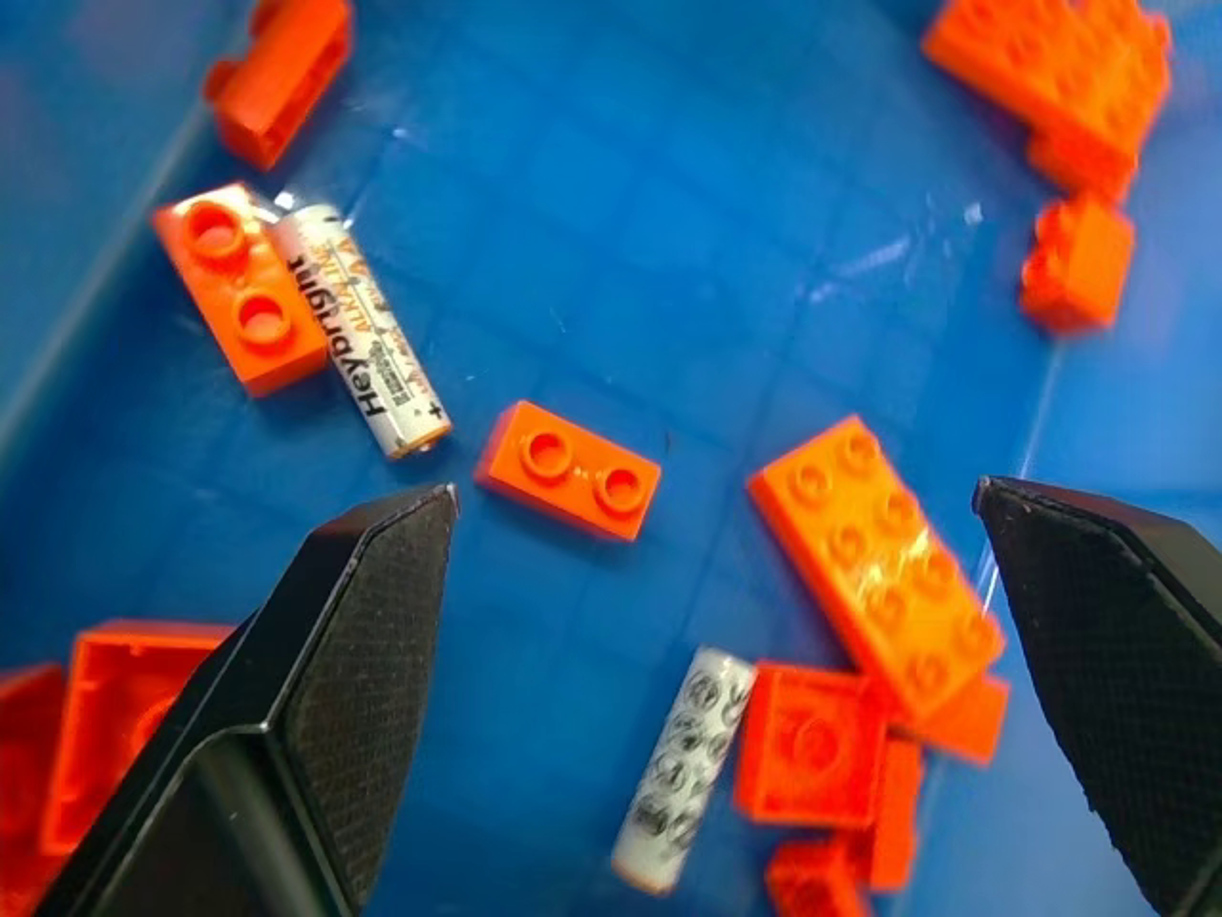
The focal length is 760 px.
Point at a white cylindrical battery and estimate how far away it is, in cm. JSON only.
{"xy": [669, 807], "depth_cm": 14.5}
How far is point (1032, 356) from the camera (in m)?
0.212
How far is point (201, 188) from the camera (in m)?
0.135
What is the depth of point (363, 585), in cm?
7.3
